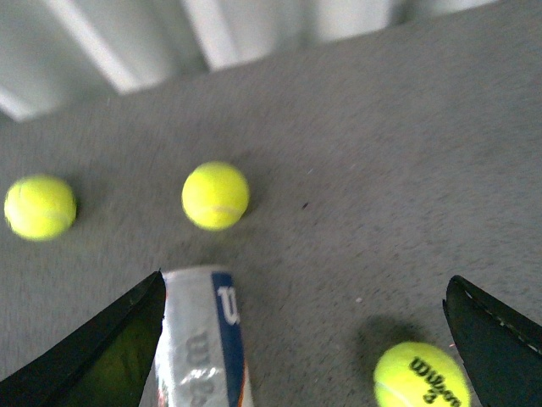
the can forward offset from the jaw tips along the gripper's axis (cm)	8.6
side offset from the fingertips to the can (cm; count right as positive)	-6.2
